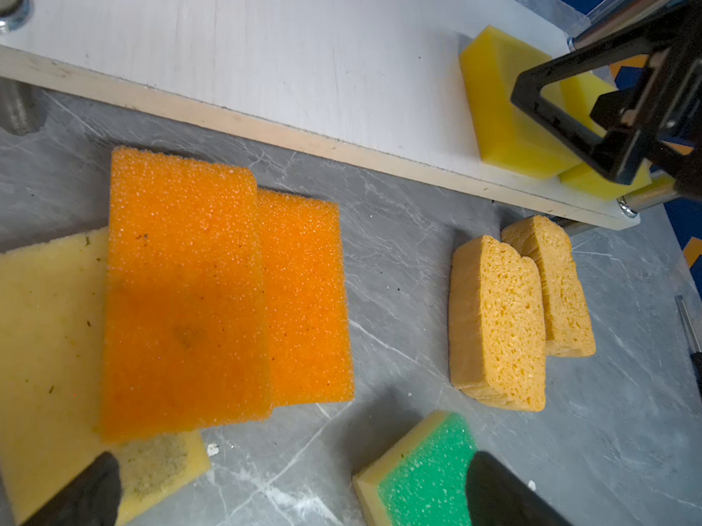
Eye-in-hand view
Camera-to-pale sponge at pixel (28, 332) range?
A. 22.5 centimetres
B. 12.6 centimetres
B.
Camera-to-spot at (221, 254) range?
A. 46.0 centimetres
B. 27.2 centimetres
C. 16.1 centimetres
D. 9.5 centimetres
C.
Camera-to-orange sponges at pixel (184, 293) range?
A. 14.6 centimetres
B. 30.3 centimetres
A.
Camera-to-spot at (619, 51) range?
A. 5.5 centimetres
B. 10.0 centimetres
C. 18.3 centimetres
C.
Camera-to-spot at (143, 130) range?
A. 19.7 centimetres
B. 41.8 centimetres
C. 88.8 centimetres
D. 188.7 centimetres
A.
